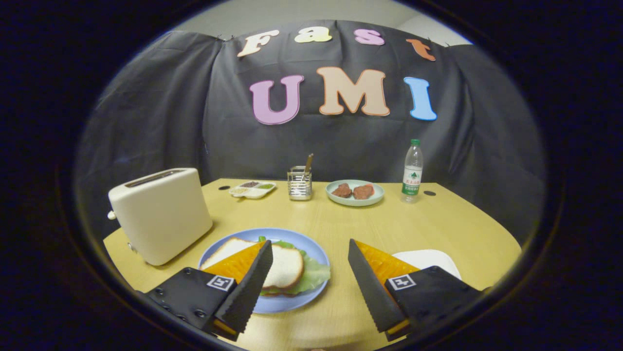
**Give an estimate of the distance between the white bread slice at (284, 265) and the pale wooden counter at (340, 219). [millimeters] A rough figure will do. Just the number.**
238

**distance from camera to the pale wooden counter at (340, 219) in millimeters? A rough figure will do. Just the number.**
402

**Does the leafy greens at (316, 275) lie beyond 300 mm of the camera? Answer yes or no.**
No

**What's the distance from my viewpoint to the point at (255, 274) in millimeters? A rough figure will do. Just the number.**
88

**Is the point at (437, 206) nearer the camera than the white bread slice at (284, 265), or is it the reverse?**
white bread slice at (284, 265)

